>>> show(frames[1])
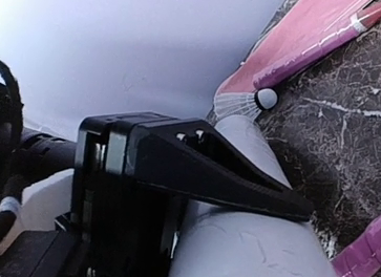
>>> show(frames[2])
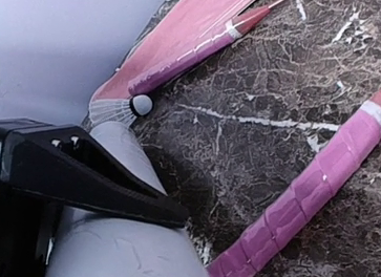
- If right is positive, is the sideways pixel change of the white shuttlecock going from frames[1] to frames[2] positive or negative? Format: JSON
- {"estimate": "negative"}
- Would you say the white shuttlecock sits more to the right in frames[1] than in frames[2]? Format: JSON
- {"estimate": "yes"}
